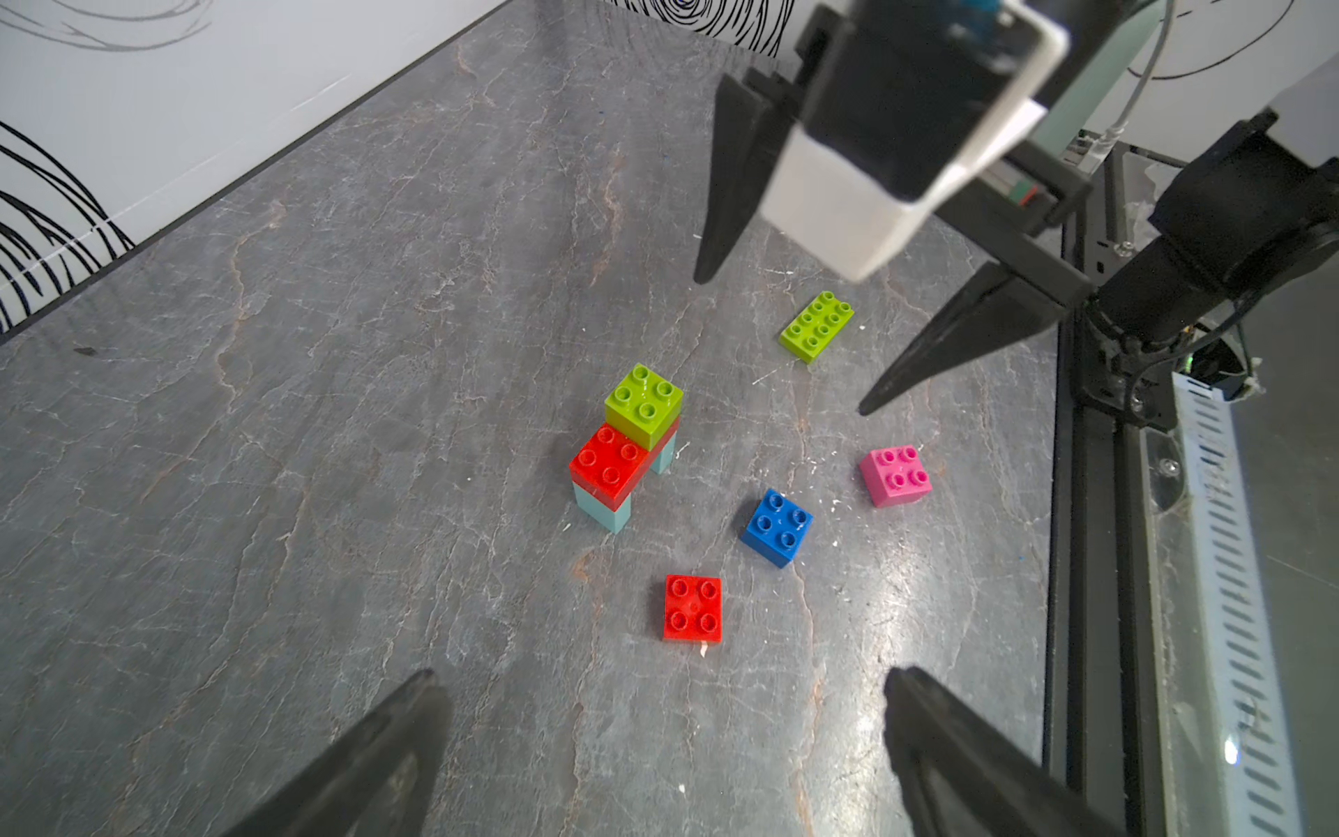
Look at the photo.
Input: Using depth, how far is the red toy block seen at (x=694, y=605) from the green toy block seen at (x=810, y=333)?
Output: 22.0 cm
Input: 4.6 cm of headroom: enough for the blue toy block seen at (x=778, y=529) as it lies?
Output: yes
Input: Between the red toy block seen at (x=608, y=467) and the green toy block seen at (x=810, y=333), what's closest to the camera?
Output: the red toy block
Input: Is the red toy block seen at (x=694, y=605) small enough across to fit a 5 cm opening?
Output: yes
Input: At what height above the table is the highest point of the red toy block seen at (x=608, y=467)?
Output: 6.2 cm
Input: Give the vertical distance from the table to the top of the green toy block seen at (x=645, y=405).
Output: 8.1 cm
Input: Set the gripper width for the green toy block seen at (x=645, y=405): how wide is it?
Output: 3.5 cm
